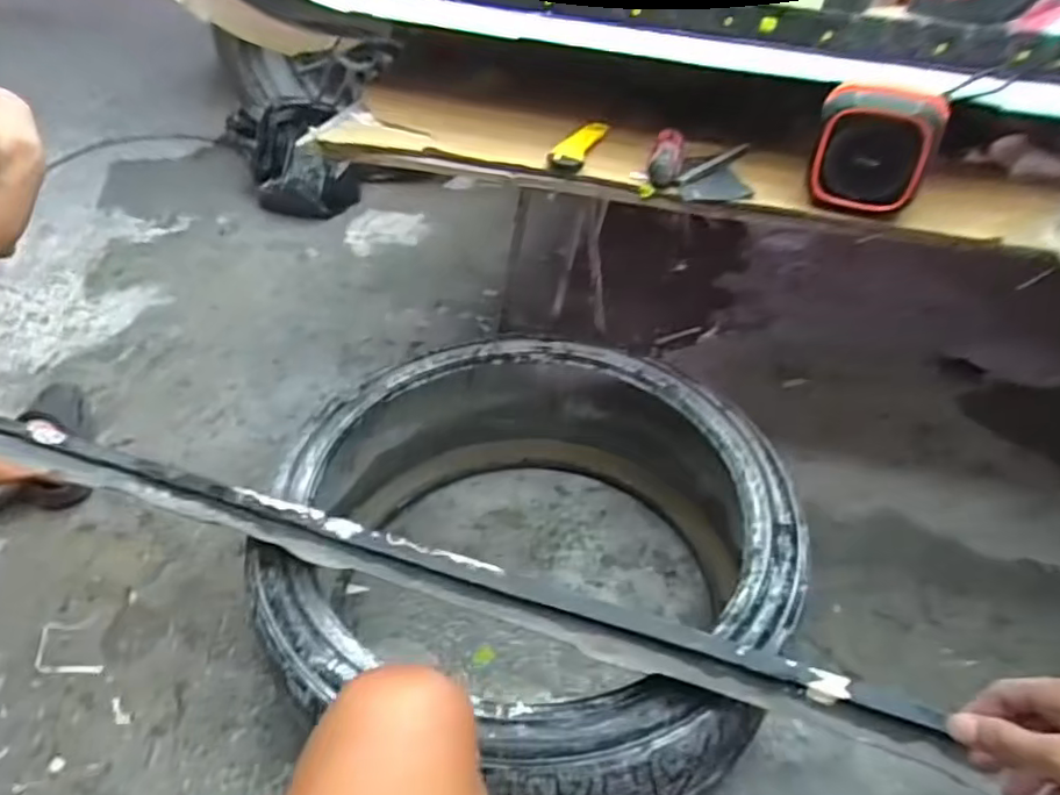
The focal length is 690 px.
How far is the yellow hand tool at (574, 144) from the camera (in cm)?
74.4
